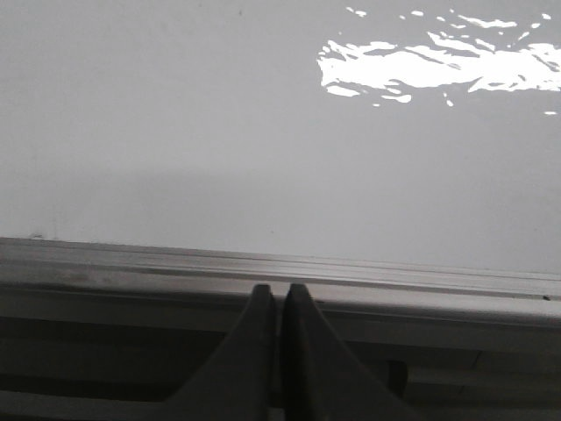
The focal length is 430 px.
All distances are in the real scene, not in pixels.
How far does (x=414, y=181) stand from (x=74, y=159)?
15.1 cm

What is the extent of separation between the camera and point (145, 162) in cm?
19.5

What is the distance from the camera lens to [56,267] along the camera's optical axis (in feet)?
0.601

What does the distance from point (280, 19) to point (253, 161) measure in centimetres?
6.9

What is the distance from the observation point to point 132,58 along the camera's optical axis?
0.662 ft

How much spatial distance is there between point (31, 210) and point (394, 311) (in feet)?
0.533

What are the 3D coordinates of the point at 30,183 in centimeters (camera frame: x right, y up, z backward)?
(-11.1, 0.4, -19.4)

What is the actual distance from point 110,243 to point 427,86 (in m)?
0.158

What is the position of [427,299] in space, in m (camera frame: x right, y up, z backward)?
(0.061, -0.044, -0.181)

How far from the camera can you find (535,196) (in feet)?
0.616

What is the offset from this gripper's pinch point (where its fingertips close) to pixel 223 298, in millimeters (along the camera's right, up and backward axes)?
(-24, -11, -64)

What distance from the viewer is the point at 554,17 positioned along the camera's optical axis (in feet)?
0.658

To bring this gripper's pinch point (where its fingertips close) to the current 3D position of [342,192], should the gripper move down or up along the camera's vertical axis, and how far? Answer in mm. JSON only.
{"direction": "up", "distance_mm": 33}

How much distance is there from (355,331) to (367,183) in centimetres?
6.3

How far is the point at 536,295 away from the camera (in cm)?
18.1

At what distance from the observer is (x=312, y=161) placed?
0.634ft

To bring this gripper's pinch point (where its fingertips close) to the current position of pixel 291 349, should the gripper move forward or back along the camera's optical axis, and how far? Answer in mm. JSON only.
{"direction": "back", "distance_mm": 24}

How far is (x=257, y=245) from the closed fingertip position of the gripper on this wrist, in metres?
0.073

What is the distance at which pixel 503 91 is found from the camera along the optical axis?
19.6cm

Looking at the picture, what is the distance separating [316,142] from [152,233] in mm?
83

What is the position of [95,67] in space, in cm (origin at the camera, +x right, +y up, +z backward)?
(-8.6, 5.8, -20.1)

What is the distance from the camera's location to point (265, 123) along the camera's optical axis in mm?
196
